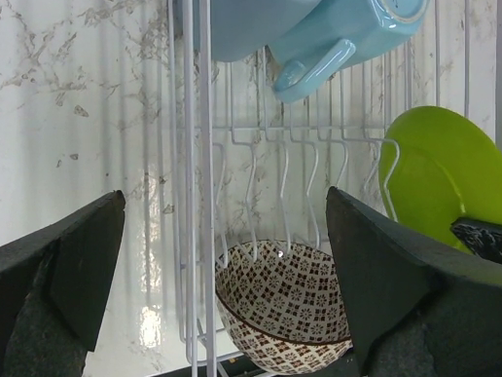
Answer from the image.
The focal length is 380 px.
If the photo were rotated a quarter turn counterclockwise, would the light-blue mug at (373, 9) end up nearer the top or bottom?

top

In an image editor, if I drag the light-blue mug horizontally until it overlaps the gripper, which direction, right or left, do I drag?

left

